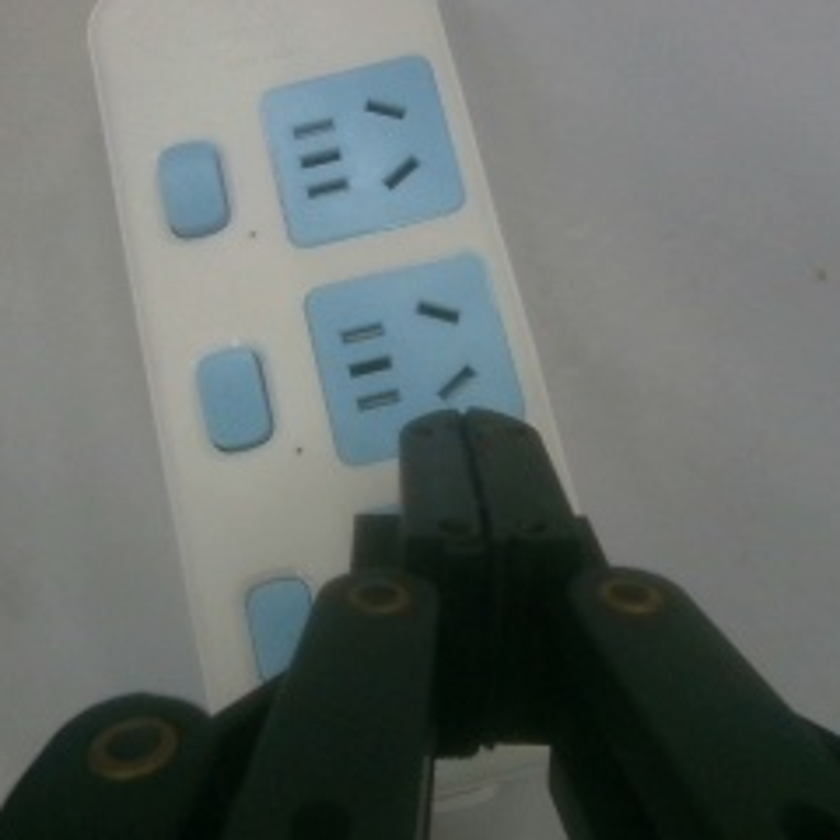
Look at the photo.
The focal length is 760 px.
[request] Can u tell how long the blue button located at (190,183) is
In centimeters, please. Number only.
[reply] 1.9
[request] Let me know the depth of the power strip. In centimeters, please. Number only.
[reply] 13.8
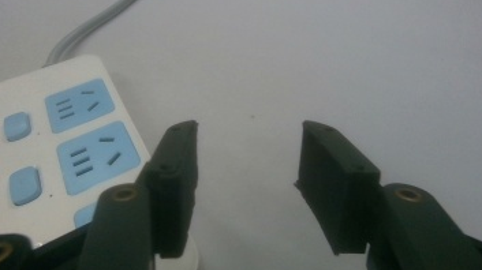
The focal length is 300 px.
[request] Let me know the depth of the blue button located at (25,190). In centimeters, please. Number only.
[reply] 12.8
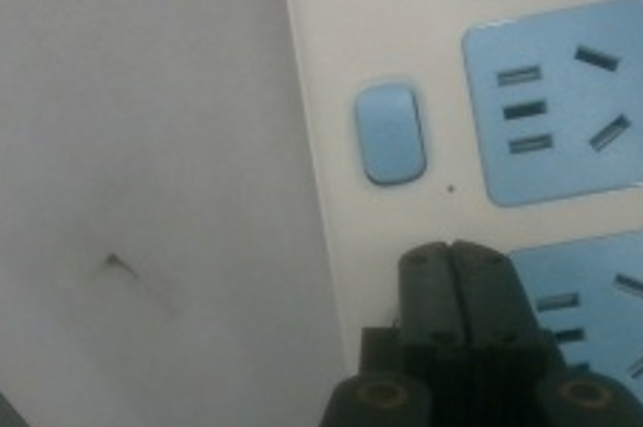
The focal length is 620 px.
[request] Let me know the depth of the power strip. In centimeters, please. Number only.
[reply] 11.3
